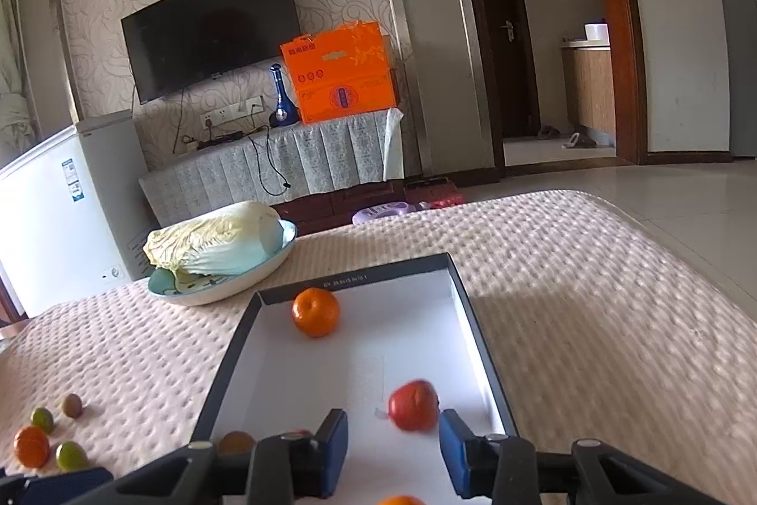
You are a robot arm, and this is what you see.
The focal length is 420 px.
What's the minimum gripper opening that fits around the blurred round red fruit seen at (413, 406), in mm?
My estimate is 30 mm.
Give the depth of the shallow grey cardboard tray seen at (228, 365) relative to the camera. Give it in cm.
Close to 28.2 cm.
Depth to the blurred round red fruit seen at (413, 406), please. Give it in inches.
Close to 9.2 in.
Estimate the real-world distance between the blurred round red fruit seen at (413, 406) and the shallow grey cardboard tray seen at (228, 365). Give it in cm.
It's about 13.8 cm.
